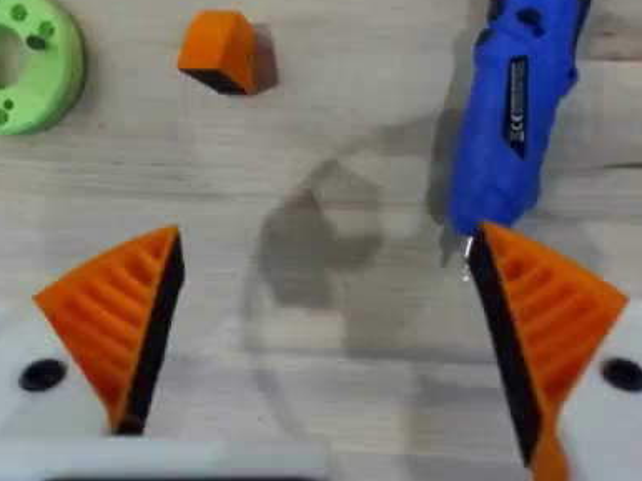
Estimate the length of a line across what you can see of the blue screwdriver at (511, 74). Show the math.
Actual span ≈ 5.0 cm
Edge pixels: (475, 67), (570, 86)
Span in the image = √((570 − 475)² + (86 − 67)²) = 97 px
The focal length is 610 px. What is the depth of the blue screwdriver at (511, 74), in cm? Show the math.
Distance from the camera = focal length × actual span / span in the image = 610 × 5.0 / 97 = 31.4 cm
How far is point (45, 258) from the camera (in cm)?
37.8
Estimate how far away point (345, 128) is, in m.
0.357
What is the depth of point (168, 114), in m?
0.365
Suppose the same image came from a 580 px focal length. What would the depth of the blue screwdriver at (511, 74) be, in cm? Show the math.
Distance from the camera = focal length × actual span / span in the image = 580 × 5.0 / 97 = 29.9 cm
